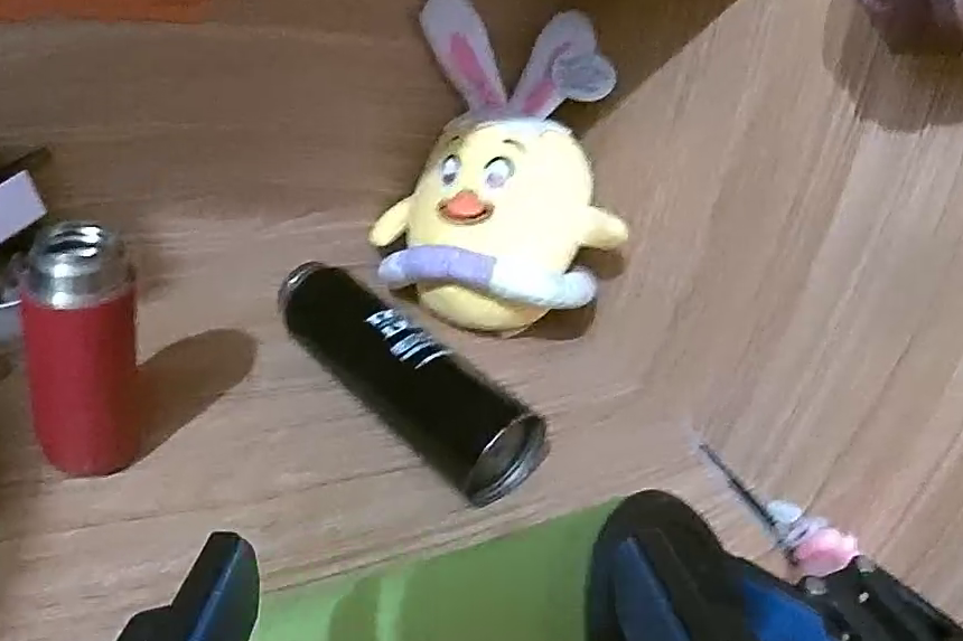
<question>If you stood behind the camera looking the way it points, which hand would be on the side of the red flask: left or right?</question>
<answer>Left.</answer>
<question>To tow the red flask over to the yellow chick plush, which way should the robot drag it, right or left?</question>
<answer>Right.</answer>
